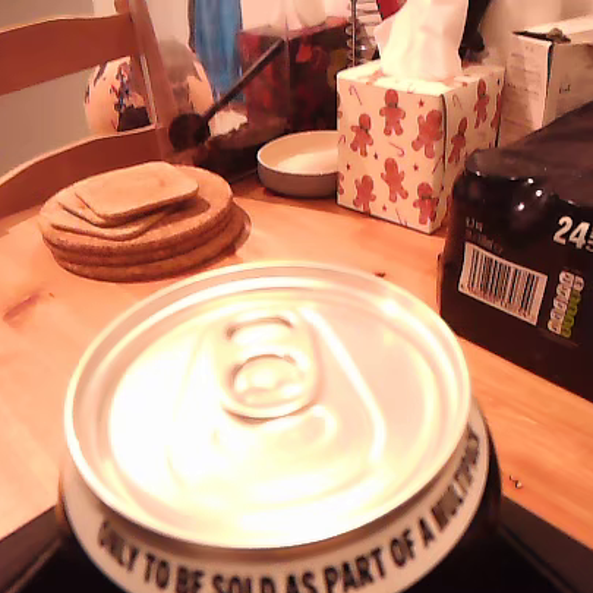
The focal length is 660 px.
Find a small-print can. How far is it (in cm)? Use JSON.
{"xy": [281, 483], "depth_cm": 7.4}
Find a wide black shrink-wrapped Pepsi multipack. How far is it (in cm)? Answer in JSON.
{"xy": [590, 255], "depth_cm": 36.7}
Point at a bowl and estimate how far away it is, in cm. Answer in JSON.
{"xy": [297, 164], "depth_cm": 71.4}
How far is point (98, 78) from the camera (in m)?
1.092
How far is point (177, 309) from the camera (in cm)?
10.2
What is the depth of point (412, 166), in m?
0.571
